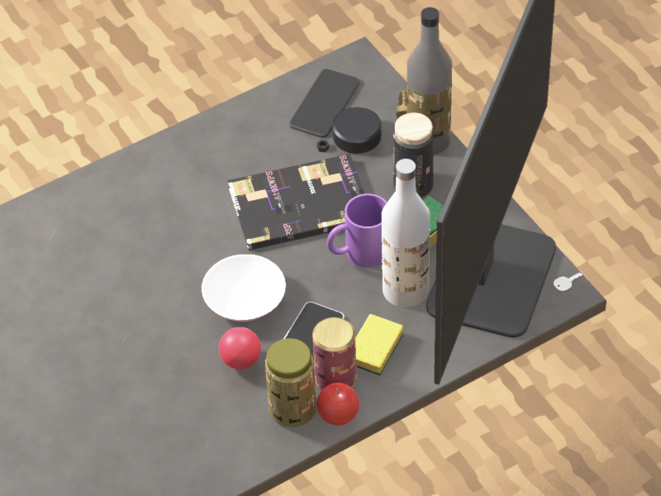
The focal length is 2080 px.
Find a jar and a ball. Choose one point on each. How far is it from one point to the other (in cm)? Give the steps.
Jar: at (416, 149), depth ≈ 342.3 cm
Ball: at (240, 348), depth ≈ 325.9 cm
Offset across the image ≈ 42.7 cm
Depth offset = 342.3 - 325.9 = 16.4 cm
Straight-line distance = √(offset across the image² + depth offset²) = √(42.7² + 16.4²) = 45.7 cm
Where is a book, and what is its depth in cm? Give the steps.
Pixel: (294, 201)
Opposite edges: (237, 215), (362, 187)
Apparent size = √((362 - 237)² + (215 - 187)²) = 128 px
Physical size ≈ 21.8 cm
Depth = focal length × physical size / apparent size = 2080 × 21.8 / 128 = 354.2 cm
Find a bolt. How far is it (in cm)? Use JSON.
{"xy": [401, 104], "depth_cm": 364.2}
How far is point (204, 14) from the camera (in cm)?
502.2
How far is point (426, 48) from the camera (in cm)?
342.2
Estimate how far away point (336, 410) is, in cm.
318.9
